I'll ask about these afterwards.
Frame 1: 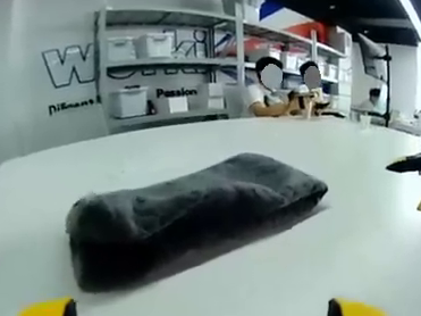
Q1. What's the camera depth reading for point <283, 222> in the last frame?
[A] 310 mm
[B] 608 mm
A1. A

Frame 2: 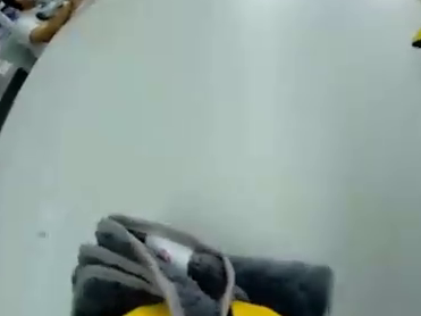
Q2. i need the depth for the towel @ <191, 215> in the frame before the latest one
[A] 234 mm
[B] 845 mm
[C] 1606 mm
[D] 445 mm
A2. A

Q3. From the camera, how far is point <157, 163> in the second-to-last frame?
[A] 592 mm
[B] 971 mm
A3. A

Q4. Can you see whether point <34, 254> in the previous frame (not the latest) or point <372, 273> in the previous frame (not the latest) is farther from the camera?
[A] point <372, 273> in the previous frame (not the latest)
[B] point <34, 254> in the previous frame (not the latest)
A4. B

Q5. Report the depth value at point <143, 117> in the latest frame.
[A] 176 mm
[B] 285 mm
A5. B

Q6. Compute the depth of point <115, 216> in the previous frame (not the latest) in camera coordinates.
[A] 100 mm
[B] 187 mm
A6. B

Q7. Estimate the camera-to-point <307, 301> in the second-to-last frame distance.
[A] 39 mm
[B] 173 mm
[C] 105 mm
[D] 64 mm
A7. B

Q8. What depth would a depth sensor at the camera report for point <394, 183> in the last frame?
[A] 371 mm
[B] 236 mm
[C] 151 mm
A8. C

